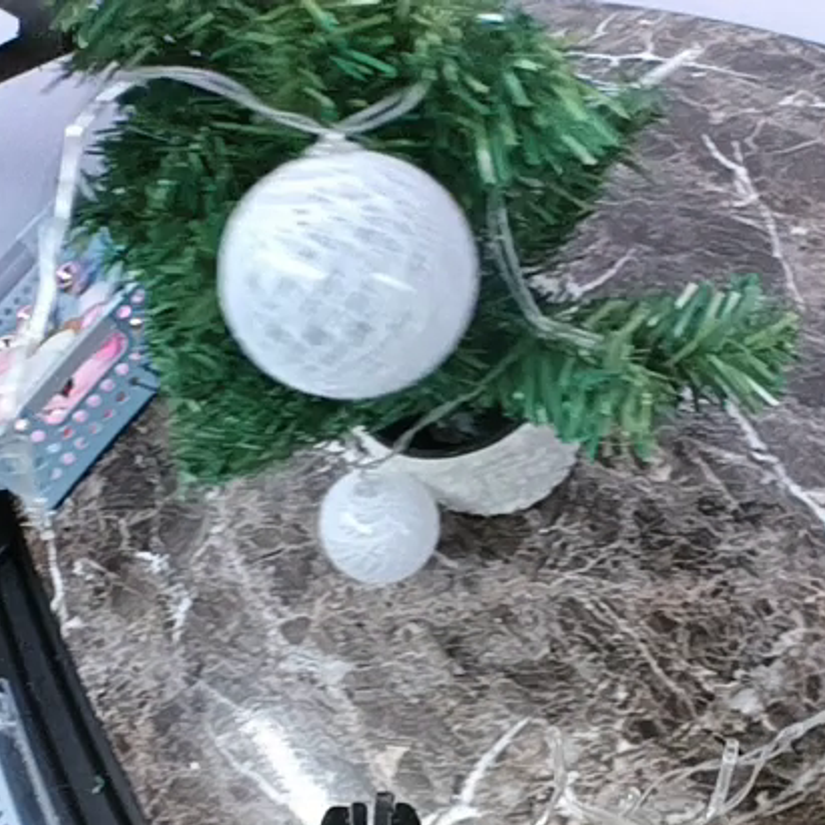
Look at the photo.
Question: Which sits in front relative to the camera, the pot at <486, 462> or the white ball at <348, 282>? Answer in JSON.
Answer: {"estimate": "white ball"}

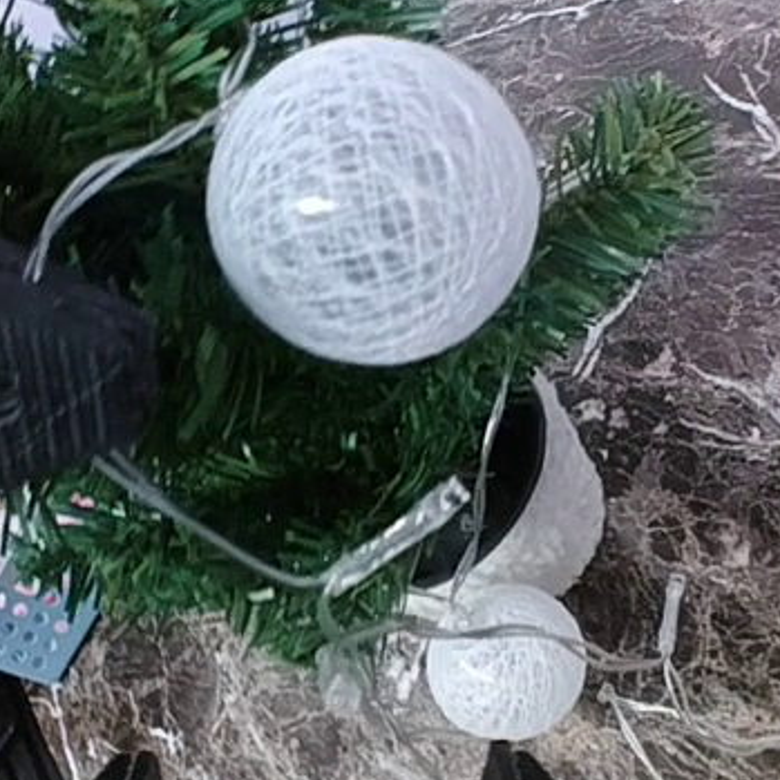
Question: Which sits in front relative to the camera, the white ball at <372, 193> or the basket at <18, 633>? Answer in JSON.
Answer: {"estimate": "white ball"}

